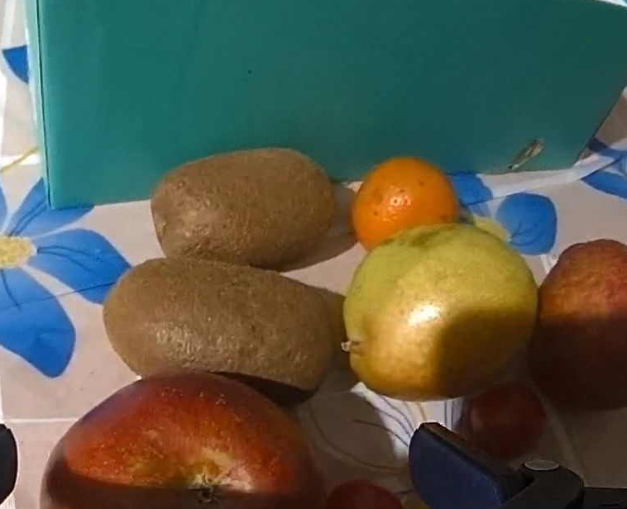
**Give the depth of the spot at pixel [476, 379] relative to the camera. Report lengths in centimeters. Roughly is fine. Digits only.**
18

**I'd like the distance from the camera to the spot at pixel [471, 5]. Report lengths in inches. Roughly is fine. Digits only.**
8

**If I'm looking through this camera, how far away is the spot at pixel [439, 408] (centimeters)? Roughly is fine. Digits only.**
21

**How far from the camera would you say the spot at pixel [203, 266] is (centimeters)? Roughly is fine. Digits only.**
18

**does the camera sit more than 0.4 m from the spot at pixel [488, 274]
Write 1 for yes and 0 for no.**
0

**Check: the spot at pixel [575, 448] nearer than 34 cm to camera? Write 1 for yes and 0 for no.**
1

